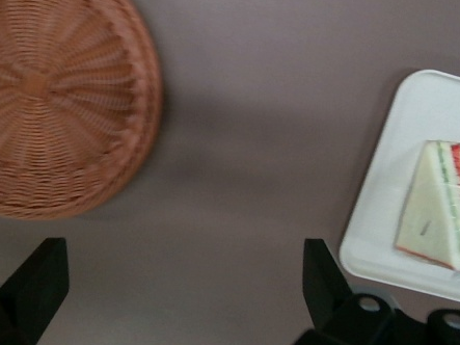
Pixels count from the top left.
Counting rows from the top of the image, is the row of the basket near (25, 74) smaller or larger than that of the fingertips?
smaller
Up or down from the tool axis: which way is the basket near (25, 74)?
up
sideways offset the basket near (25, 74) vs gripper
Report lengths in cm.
20.7 cm to the left
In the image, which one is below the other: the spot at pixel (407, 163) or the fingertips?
the fingertips
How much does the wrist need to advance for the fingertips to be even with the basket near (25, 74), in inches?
12.1 in
